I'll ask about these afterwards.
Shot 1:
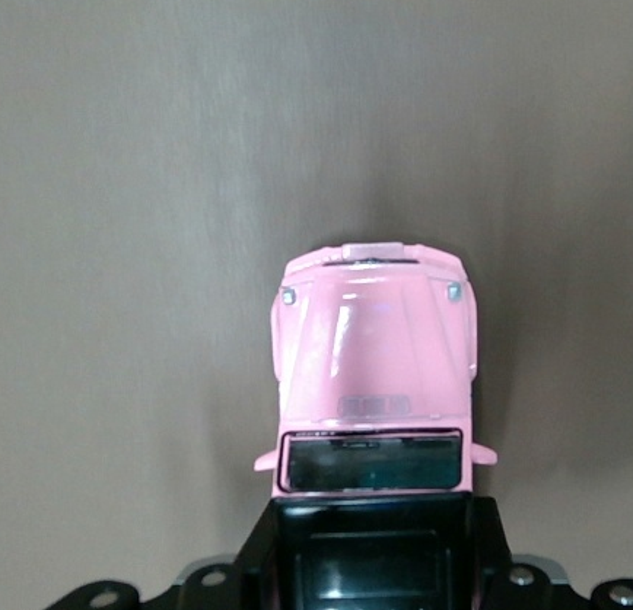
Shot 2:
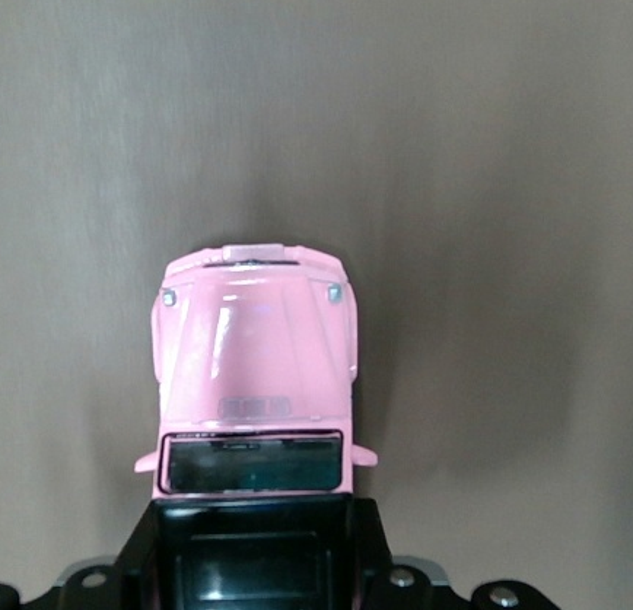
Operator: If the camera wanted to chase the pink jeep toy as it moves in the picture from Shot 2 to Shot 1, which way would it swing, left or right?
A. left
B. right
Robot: B
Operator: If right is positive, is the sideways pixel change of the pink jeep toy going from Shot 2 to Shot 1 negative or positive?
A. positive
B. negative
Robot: A
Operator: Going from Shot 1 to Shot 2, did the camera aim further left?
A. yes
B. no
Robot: B
